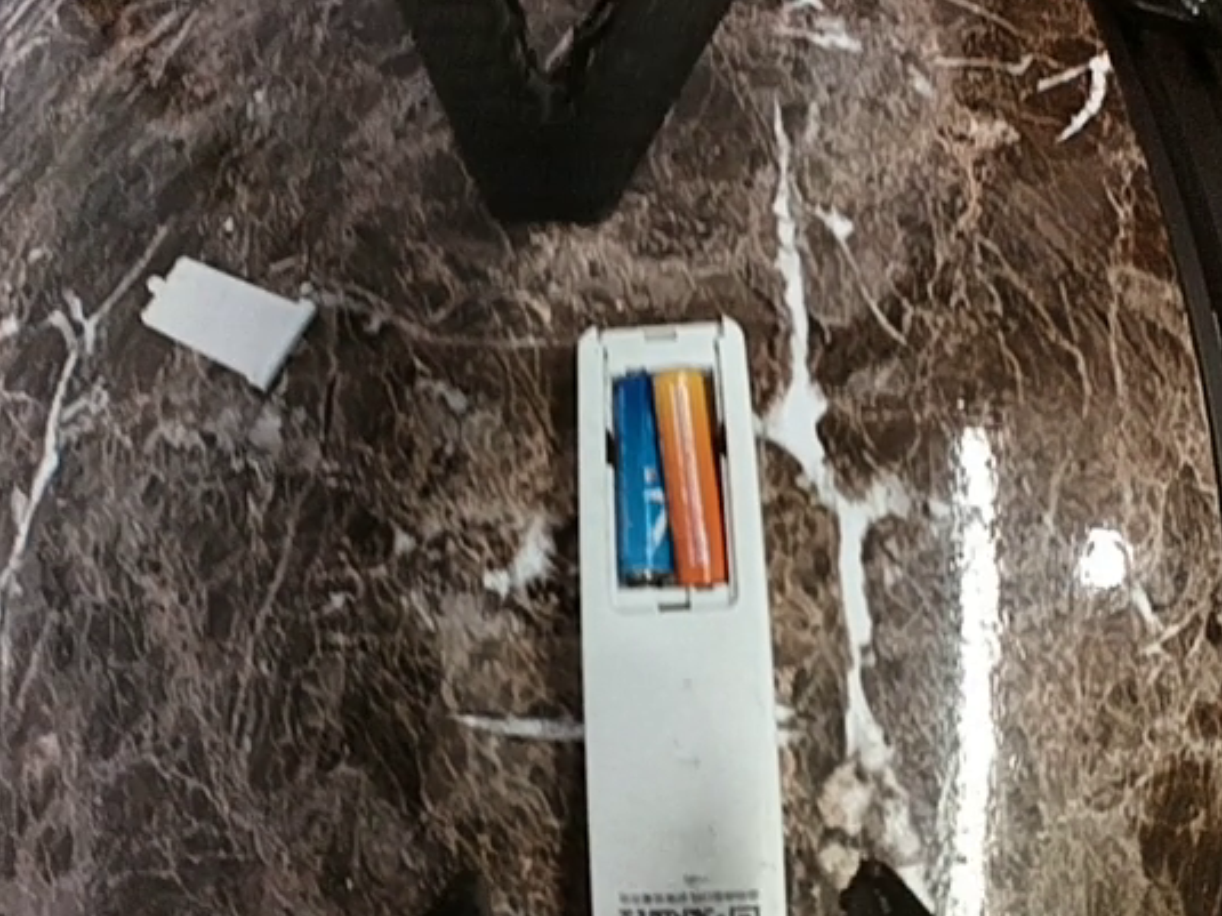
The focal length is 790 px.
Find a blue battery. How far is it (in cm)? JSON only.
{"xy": [645, 553], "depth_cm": 14.9}
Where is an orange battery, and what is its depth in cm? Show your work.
Position in the image: (681, 394)
Edge pixels: (679, 370), (701, 586)
Apparent span = √((701 − 679)² + (586 − 370)²) = 217 px
Actual span ≈ 4.3 cm
Distance = focal length × actual span ÷ apparent span = 790 × 4.3 ÷ 217 = 15.7 cm
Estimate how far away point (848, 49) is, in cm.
21.5
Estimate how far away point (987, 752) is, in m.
0.15
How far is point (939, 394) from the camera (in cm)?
17.7
